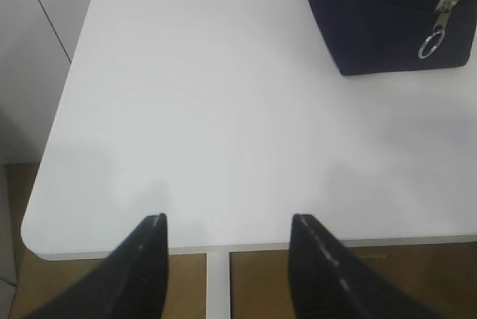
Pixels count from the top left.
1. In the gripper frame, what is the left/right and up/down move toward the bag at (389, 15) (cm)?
13.7 cm to the right and 5.3 cm up
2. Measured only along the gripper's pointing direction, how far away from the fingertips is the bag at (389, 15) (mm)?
249 mm
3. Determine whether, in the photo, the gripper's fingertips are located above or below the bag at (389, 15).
below
